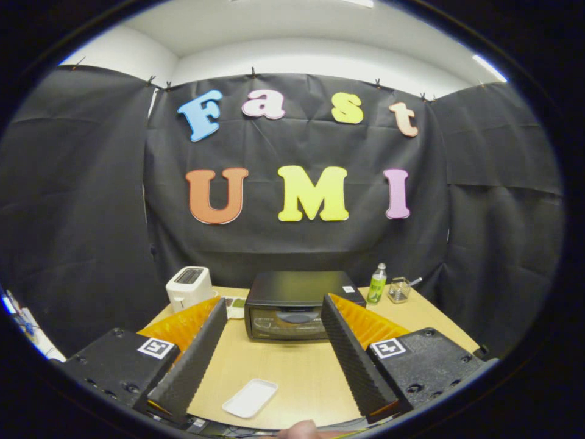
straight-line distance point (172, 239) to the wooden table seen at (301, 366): 88 cm
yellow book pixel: not in the image
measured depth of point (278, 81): 86 cm
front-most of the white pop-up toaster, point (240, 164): the white pop-up toaster
